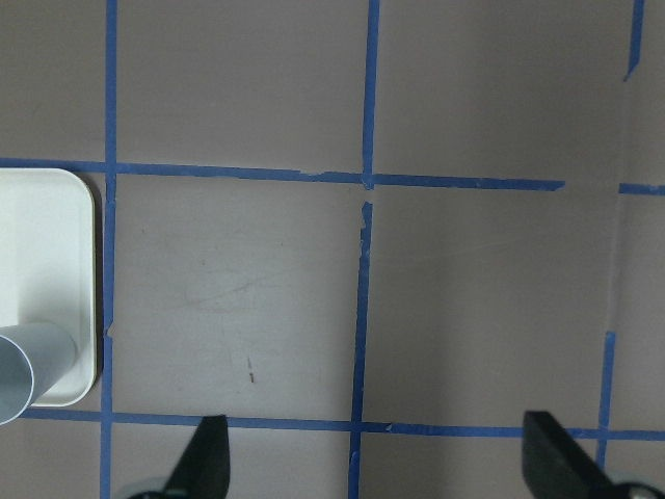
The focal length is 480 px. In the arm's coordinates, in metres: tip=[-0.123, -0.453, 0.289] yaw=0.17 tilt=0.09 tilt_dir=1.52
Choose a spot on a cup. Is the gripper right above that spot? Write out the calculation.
Cup: pixel (37, 352)
Spot straight below the gripper: (345, 302)
Gap right in the image: about -0.255 m
Gap up in the image: about -0.026 m
Image right, in the arm's axes = (cos(yaw), sin(yaw)) = (cos(0.17), sin(0.17)) = (0.986, 0.169)
Image up, in the arm's axes = (-sin(yaw), cos(yaw)) = (-0.169, 0.986)
Move = gap right * image right + gap up * image up = -0.255 * (0.986, 0.169) + (-0.026) * (-0.169, 0.986) = (-0.247, -0.069) m
Target = tip + move = (-0.123, -0.453) + (-0.247, -0.069) = (-0.370, -0.522) m
Length of the move = sqrt((-0.247)^2 + (-0.069)^2) = 0.256 m
Lined up (within 0.02 m)? 0.256 >= 0.02, so no
